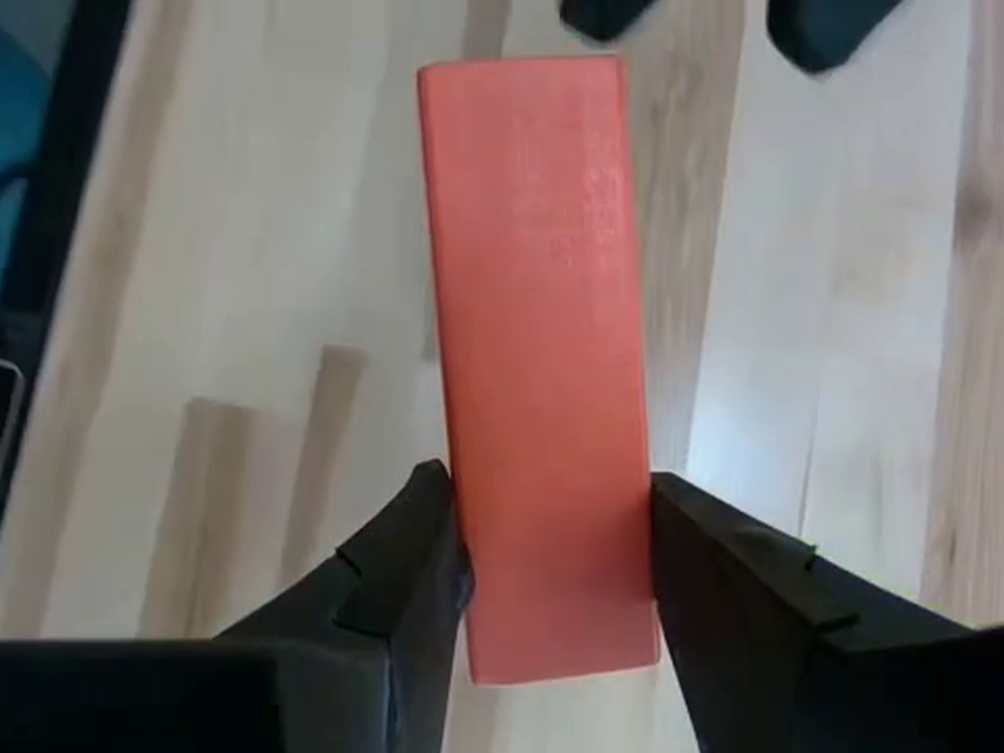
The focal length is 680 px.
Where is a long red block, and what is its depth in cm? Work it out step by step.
Position in the image: (525, 116)
Endpoints: (520, 62), (570, 675)
Size in pixels = √((570 - 520)² + (675 - 62)²) = 615 px
Physical size ≈ 8.7 cm
Depth = focal length · physical size / size in pixels = 680 · 8.7 / 615 = 9.6 cm
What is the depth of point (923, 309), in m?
0.25
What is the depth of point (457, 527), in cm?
9.5
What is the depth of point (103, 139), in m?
0.25
